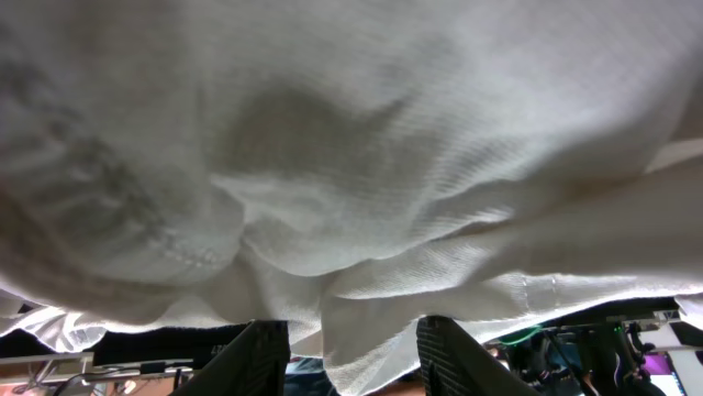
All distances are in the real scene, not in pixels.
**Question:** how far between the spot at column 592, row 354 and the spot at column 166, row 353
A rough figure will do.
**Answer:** roughly 0.55 meters

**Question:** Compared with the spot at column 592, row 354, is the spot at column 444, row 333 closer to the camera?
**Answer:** yep

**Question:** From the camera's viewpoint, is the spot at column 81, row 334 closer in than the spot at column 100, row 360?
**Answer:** yep

